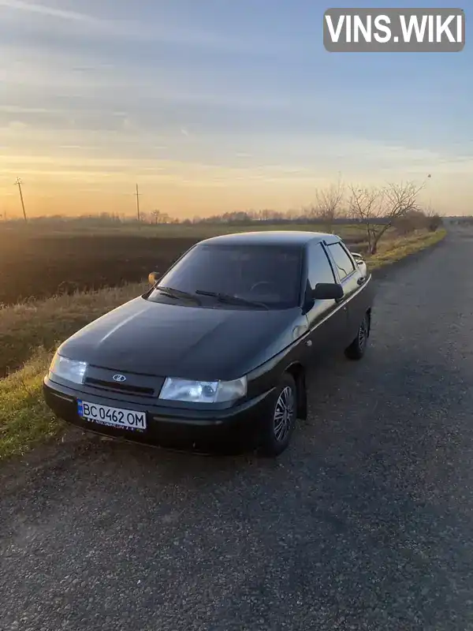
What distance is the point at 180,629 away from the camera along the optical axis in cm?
205

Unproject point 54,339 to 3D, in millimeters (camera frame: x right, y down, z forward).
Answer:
(-3402, 450, 8711)

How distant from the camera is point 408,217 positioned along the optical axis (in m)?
33.2

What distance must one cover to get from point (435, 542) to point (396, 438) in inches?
49.7

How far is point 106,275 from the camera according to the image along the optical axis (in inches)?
918

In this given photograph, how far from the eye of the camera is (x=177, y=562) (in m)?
2.45

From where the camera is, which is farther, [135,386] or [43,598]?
[135,386]

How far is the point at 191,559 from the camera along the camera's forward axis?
8.11ft

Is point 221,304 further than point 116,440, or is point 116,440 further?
point 221,304

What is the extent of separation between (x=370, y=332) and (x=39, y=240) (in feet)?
157

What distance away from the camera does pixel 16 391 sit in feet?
15.4

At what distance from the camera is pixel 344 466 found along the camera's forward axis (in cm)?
339

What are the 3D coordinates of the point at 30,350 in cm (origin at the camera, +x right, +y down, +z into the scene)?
(-380, 65, 857)

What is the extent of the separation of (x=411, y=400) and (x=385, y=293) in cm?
674

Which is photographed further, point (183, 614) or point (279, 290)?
point (279, 290)

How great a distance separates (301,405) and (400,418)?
3.39 ft

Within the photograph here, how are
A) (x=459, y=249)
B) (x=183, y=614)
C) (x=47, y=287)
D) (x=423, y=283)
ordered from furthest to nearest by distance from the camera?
(x=459, y=249) → (x=47, y=287) → (x=423, y=283) → (x=183, y=614)

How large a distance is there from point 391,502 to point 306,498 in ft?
1.77

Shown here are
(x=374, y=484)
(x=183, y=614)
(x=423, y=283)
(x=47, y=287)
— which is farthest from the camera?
(x=47, y=287)

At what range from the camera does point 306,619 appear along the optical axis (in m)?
2.11

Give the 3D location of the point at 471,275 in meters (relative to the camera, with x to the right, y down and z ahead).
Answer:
(7.27, -1.23, 14.38)

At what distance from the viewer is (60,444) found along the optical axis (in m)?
3.62

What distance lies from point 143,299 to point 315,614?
3008mm
